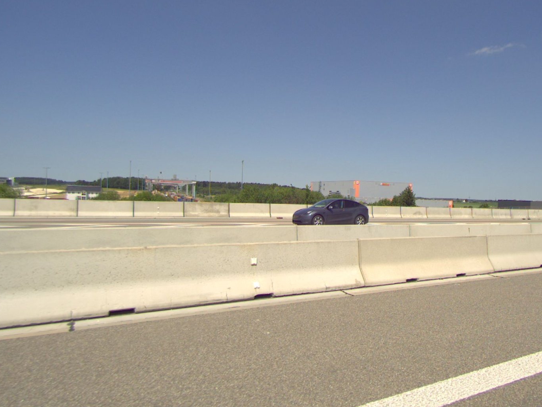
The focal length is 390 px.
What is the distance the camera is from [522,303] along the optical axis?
5.70 m

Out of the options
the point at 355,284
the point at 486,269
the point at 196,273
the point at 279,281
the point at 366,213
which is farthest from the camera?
the point at 366,213

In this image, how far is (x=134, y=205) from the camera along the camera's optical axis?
29.0 metres

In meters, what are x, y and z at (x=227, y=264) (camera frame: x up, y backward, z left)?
(-0.88, -5.96, 0.64)

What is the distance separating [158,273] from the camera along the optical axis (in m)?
5.51

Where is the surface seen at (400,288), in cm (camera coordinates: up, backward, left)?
(-140, -652, -223)

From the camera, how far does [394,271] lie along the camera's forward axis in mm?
7273

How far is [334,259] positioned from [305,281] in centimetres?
72

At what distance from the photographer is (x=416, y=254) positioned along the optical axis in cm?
773

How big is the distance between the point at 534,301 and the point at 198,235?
617 centimetres

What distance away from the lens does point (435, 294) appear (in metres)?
6.15

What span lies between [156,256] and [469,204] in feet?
145

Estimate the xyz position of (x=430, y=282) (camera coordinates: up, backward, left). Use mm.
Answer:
(-1425, -7086, -3005)

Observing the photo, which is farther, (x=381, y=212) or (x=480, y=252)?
(x=381, y=212)

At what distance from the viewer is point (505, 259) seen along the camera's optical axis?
29.0ft

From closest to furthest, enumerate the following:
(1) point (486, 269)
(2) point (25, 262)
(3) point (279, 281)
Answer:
(2) point (25, 262) → (3) point (279, 281) → (1) point (486, 269)

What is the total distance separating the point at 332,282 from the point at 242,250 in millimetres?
1688

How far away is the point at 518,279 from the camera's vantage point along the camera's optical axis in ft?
24.4

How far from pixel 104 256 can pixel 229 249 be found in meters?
1.70

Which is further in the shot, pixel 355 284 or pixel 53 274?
pixel 355 284

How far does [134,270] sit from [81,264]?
2.06ft

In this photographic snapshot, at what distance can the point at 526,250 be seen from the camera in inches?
368

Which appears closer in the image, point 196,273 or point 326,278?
point 196,273
